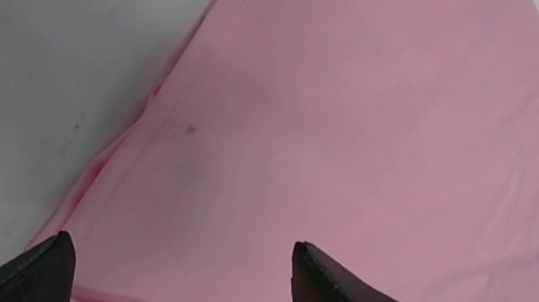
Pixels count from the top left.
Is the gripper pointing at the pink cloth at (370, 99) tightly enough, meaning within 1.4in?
No.
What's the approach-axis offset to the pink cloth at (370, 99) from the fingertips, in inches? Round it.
The pink cloth at (370, 99) is 4in ahead.
